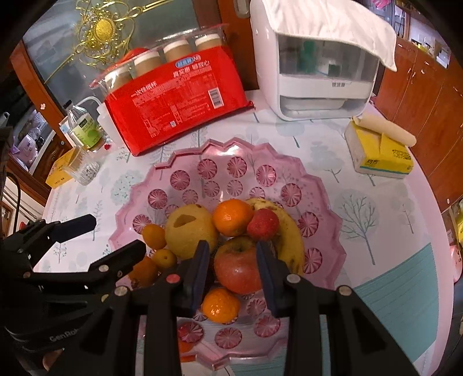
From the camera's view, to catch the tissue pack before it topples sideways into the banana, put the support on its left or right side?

left

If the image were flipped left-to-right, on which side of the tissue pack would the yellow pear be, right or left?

right

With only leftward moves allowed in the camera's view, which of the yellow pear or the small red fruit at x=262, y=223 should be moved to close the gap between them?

the small red fruit

